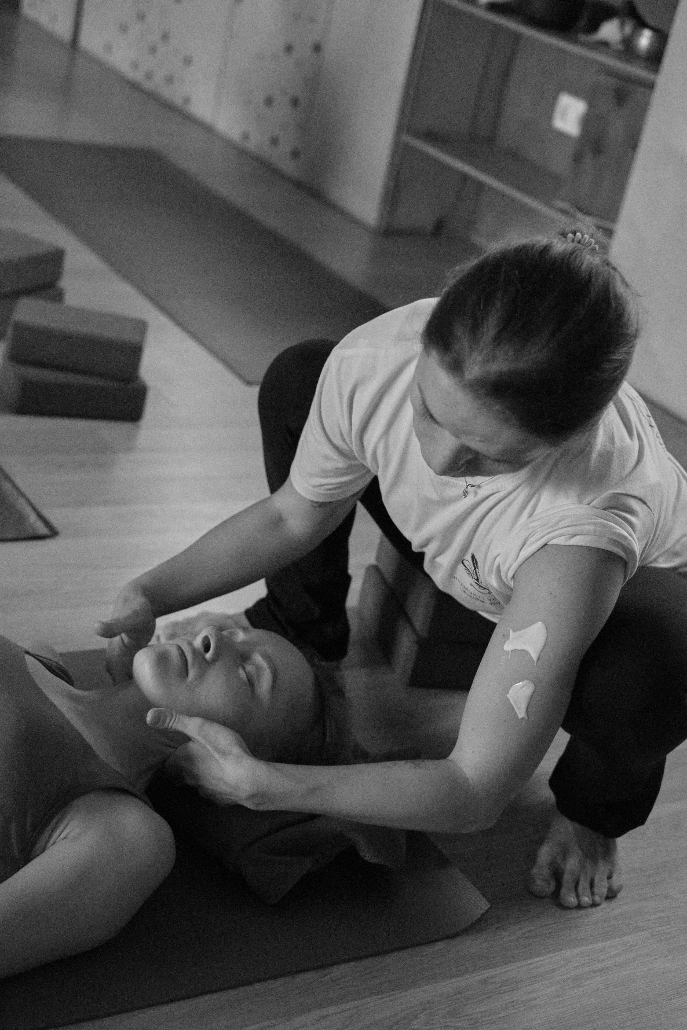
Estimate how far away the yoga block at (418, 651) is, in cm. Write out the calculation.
Endpoints: (359, 603), (471, 684)
True span ~ 19.3 cm
Span in the image = sqrt((471 - 359)**2 + (684 - 603)**2) = 138 px
Focal length ~ 1520 px
Distance from the camera = focal length * true span / span in the image = 1520 * 19.3 / 138 = 212.6 cm
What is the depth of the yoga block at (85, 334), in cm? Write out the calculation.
Endpoints: (10, 326), (141, 352)
True span ~ 23.8 cm
Span in the image = sqrt((141 - 10)**2 + (352 - 326)**2) = 134 px
Distance from the camera = focal length * true span / span in the image = 1520 * 23.8 / 134 = 270.0 cm
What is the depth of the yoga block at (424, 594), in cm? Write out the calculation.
Endpoints: (376, 554), (487, 643)
True span ~ 19.8 cm
Span in the image = sqrt((487 - 376)**2 + (643 - 554)**2) = 142 px
Distance from the camera = focal length * true span / span in the image = 1520 * 19.8 / 142 = 211.9 cm
